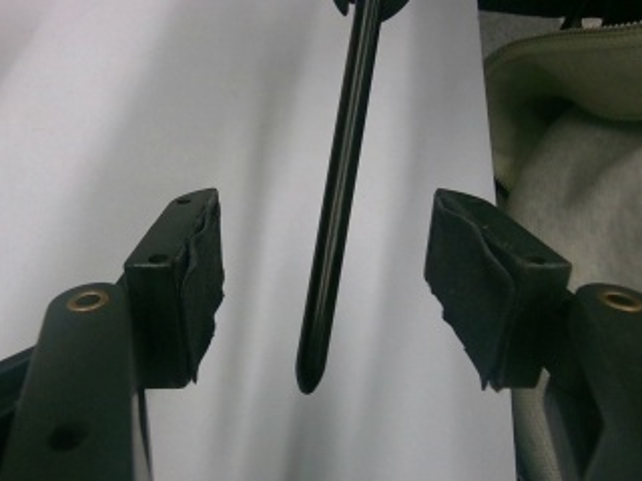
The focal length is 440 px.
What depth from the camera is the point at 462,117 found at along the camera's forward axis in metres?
0.243

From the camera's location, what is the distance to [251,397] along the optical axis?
15.4 centimetres

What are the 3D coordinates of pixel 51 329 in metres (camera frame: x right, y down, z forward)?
(-0.042, 0.014, 0.064)

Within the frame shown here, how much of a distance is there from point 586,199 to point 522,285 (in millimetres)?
201

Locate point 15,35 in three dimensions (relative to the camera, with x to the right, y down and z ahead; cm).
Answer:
(-16.2, -10.9, 21.9)

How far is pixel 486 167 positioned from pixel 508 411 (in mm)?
119

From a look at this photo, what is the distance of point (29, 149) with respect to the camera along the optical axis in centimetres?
18.8

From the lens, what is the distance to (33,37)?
0.723ft

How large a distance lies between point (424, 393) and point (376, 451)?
0.094ft

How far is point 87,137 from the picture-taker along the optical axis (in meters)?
0.196

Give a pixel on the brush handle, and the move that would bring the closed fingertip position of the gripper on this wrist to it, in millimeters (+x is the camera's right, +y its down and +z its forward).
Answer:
[336, 231], offset (0, -4, -12)

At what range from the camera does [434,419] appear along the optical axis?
162mm

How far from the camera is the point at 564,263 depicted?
77 millimetres

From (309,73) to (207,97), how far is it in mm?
59

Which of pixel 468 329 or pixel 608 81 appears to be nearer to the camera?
pixel 468 329

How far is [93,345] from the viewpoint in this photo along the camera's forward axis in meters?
0.061

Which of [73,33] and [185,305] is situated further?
[73,33]

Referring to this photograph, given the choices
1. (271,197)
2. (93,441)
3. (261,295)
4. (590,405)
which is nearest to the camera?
(93,441)
